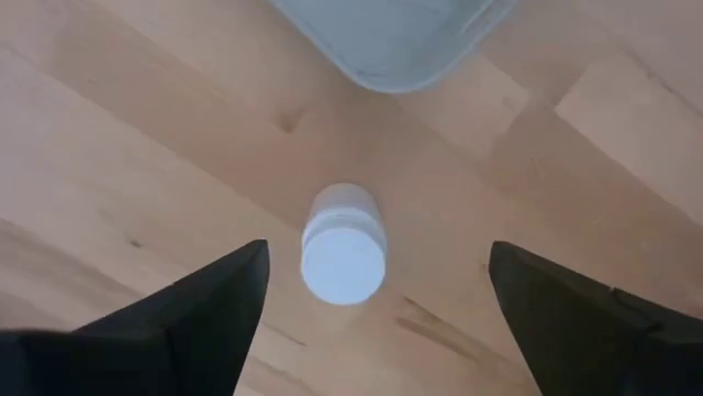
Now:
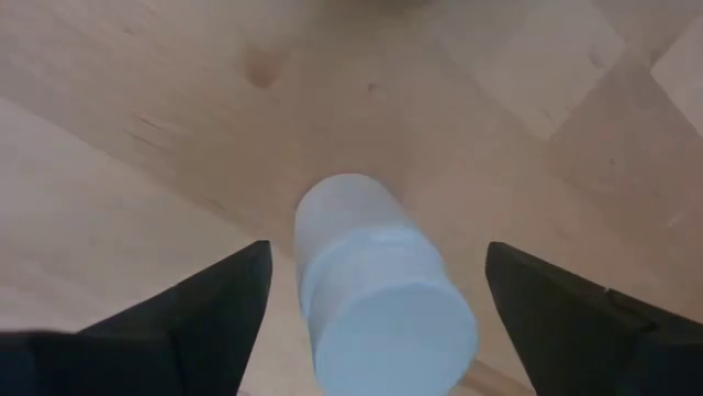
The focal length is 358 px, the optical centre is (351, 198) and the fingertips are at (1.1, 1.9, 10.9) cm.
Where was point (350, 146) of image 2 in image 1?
[346, 166]
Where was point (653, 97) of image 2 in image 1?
[559, 127]
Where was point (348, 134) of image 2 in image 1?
[344, 158]
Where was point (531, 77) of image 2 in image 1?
[463, 120]
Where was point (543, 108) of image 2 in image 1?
[474, 139]
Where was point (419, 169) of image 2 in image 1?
[392, 181]
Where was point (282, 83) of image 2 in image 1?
[300, 128]
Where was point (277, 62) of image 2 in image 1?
[298, 115]
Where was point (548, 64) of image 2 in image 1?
[474, 110]
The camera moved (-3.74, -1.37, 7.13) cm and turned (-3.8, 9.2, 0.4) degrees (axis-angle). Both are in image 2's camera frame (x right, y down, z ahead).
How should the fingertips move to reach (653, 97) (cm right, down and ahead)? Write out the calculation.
In image 1: (559, 127)
Lens distortion: small
With the camera's turn undone = (559, 127) rotated by (3.8, -9.2, -0.4) degrees = (490, 107)
Shift in x = 490 - 653 = -163 px
Pixels from centre = 490 - 351 = 139 px
Depth = (focal length × move right - pixels from centre × move ahead) / shift = (358 × (-3.74) - 139 × 7.13) / (-163) = (-1338.92 - 991.07) / (-163) = -2329.99 / (-163) = 14.3 cm
Right of the camera ≈ 12.2 cm
Down from the camera ≈ -4.1 cm
From the fingertips = (right, down, depth) - fingertips = (12.2, -4.1, 14.3) - (1.1, 1.9, 10.9) = (11.1, -6.0, 3.4) cm
Would the fingertips close on that exact spot? no
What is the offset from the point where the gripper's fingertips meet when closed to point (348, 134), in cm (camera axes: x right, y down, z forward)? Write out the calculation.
In image 1: (344, 158)
Lens distortion: small
With the camera's turn undone = (344, 158) rotated by (3.8, -9.2, -0.4) degrees = (285, 133)
Shift in x = 285 - 348 = -63 px
Pixels from centre = 285 - 351 = -66 px
Depth = (focal length × move right - pixels from centre × move ahead) / shift = (358 × (-3.74) - (-66) × 7.13) / (-63) = (-1338.92 - (-470.58)) / (-63) = -868.34 / (-63) = 13.8 cm
Right of the camera = (x - centre x) × depth / focal length = (348 - 351) × 13.8 / 358 = -0.1 cm
Down from the camera = (y - centre y) × depth / focal length = (134 - 198) × 13.8 / 358 = -2.5 cm
From the fingertips = (right, down, depth) - fingertips = (-0.1, -2.5, 13.8) - (1.1, 1.9, 10.9) = (-1.2, -4.4, 2.9) cm
Would the fingertips close on that exact spot? no
